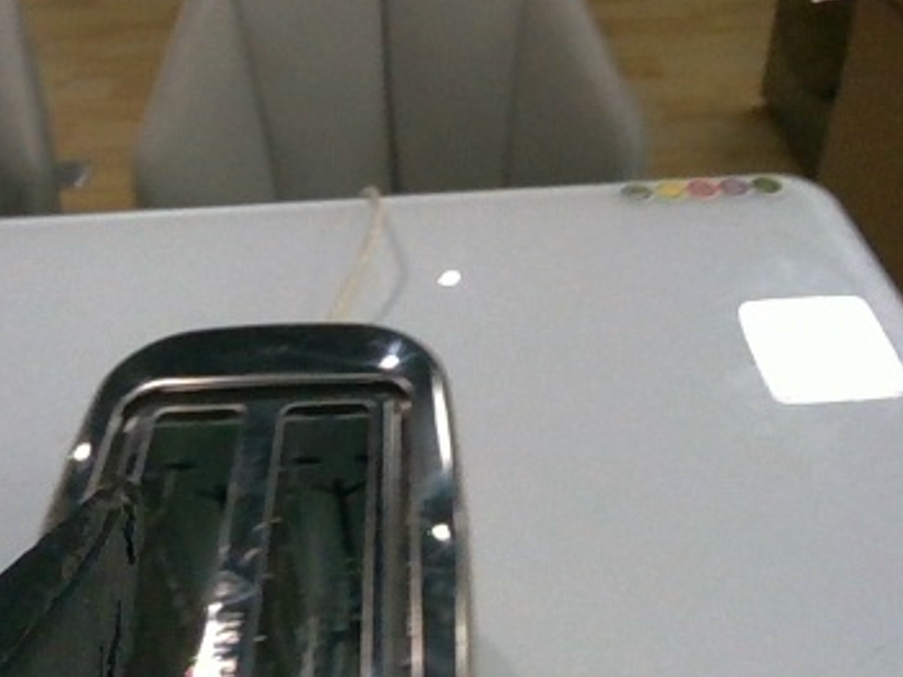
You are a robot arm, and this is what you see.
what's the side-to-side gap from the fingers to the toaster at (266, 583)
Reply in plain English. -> Measured sideways from the fingers, the position of the toaster at (266, 583) is 6.8 centimeters to the left.
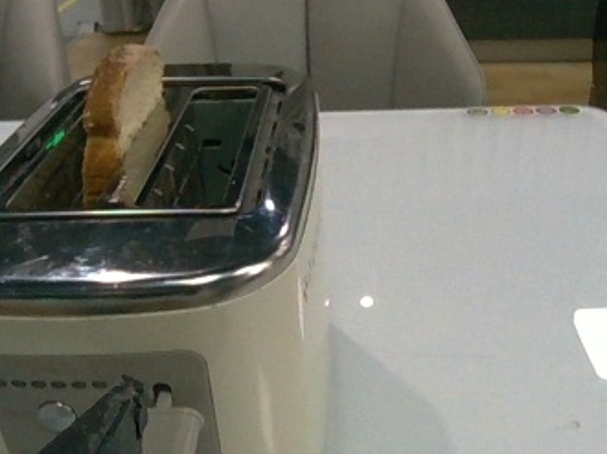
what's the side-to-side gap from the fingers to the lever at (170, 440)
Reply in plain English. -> Measured sideways from the fingers, the position of the lever at (170, 440) is 7.2 centimeters to the left.
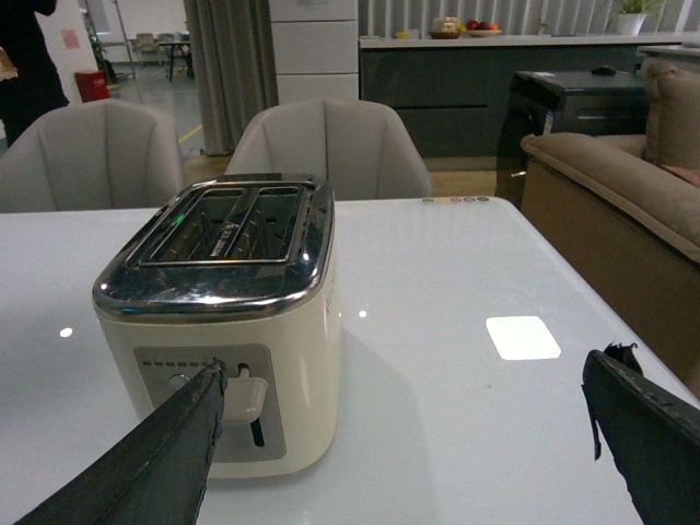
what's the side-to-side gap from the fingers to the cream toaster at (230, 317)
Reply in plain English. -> Measured sideways from the fingers, the position of the cream toaster at (230, 317) is 7.7 centimeters to the left.
